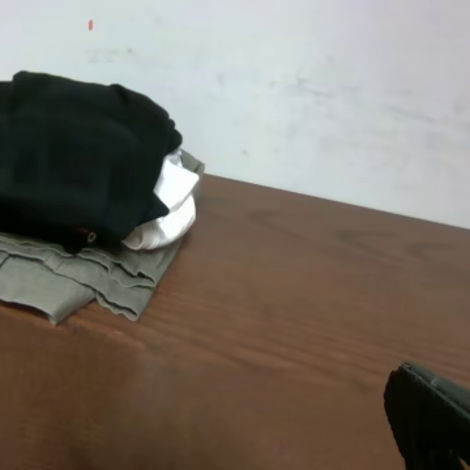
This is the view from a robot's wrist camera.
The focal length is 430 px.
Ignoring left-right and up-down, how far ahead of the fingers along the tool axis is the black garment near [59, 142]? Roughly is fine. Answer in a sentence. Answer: The fingertips would come level with the black garment near [59, 142] after a forward move of 11 in.
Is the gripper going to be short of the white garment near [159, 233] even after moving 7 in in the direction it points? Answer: yep
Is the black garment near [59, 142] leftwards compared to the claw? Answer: yep
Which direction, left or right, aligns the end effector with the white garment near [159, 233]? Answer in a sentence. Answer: Relative to my fingers, the white garment near [159, 233] is on my left.
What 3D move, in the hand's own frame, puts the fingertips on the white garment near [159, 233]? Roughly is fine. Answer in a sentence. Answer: Shift 1 in to the left, 4 in down and 11 in forward.
